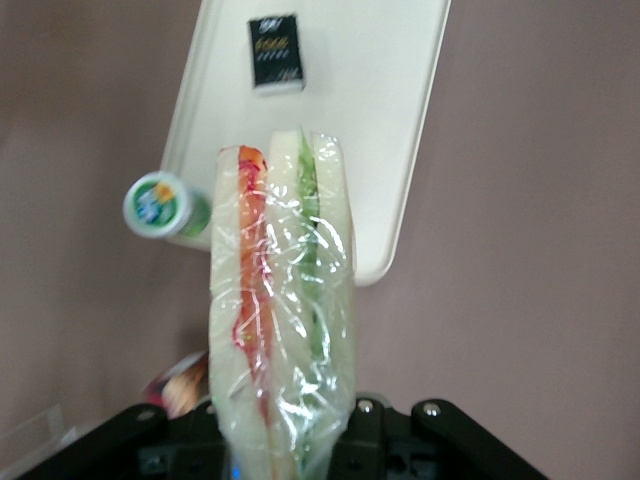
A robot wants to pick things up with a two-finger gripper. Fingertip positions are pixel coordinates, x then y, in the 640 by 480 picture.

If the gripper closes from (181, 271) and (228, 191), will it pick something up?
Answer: No

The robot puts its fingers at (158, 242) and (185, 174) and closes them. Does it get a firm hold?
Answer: Yes

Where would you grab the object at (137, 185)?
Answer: [[159, 247], [180, 167]]

